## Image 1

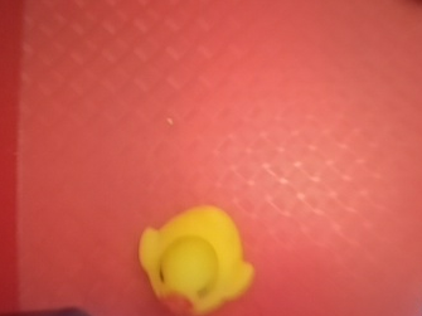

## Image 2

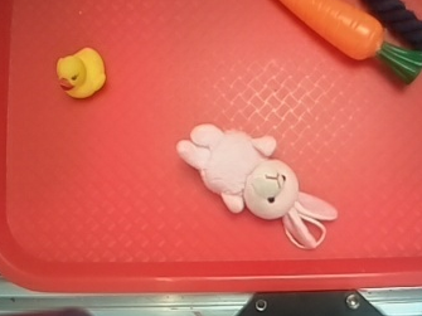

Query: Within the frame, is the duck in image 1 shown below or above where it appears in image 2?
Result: below
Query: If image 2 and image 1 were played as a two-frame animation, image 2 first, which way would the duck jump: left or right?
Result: right
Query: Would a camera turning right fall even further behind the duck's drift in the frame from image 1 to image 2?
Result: yes
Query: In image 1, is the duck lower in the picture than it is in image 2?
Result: yes
